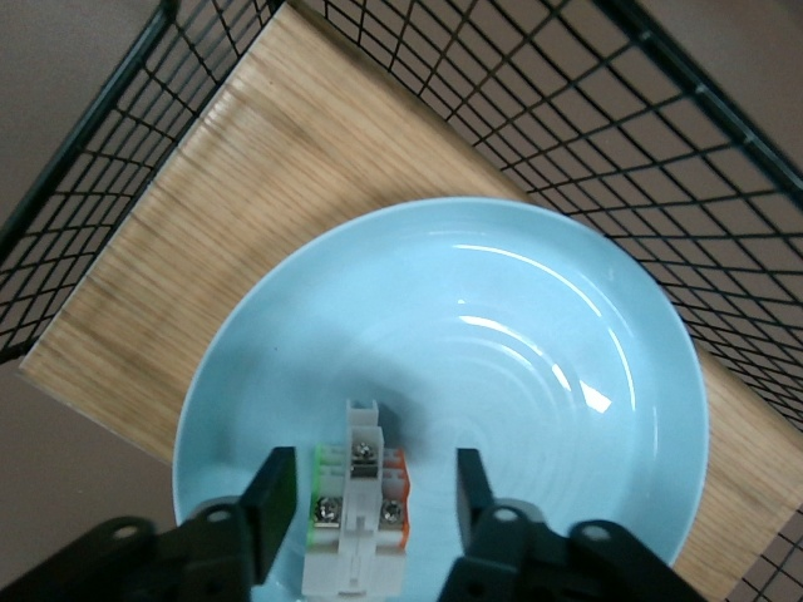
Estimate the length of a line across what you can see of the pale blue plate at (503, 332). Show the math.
True size: about 17.4 cm
Opposite edges: (177, 440), (695, 357)
Size in the image = sqrt((695 - 177)^2 + (440 - 357)^2) = 525 px
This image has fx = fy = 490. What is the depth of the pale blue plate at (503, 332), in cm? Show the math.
Distance from the camera = focal length * true size / size in the image = 490 * 17.4 / 525 = 16.2 cm
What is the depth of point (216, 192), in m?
0.16
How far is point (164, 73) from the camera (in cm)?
29.2
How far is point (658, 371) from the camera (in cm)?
17.7
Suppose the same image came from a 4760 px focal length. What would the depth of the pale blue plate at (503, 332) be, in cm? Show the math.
Distance from the camera = focal length * true size / size in the image = 4760 * 17.4 / 525 = 157.8 cm
